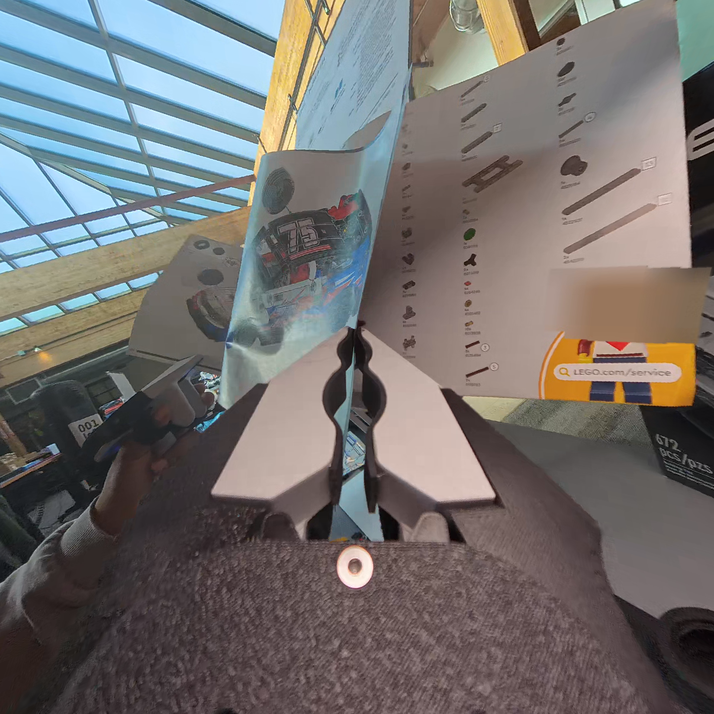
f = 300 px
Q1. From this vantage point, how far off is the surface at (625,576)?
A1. 19.6 cm

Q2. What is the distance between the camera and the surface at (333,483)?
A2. 7.4 cm

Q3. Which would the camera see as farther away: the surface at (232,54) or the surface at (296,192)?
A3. the surface at (232,54)

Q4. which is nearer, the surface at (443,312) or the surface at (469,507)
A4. the surface at (469,507)

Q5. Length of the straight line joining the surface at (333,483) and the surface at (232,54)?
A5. 570.0 cm

